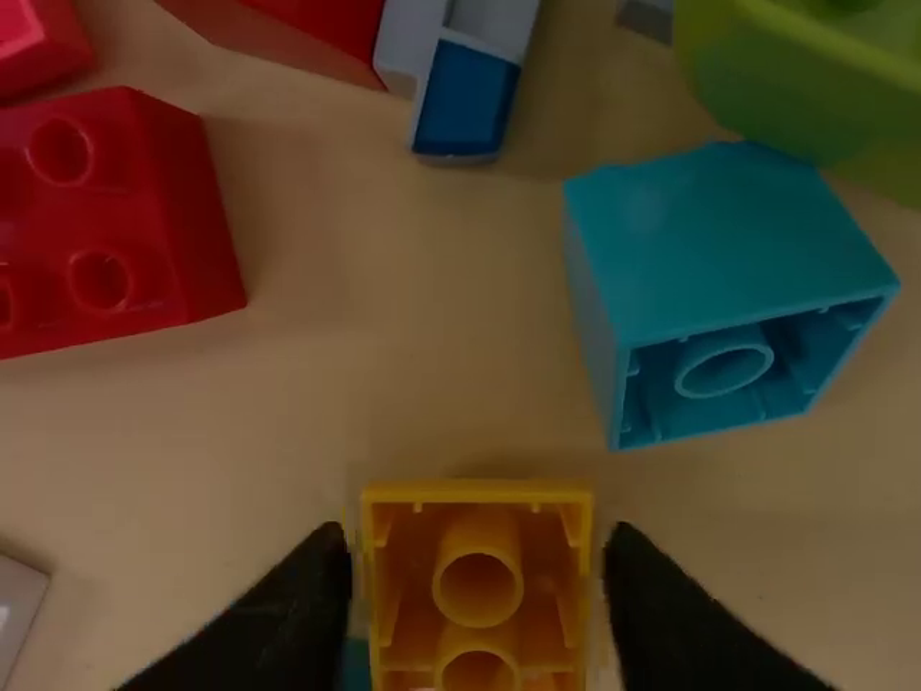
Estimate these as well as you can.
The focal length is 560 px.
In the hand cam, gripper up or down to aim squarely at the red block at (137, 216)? Go up.
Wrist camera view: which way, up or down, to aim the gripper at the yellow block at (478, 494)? It's up.
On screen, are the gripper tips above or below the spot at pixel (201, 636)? In the image, the gripper tips are above the spot at pixel (201, 636).
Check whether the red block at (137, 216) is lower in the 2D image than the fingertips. No.
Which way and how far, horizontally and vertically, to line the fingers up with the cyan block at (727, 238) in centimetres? The offset is 3.1cm to the right and 5.5cm up.
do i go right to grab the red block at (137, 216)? No
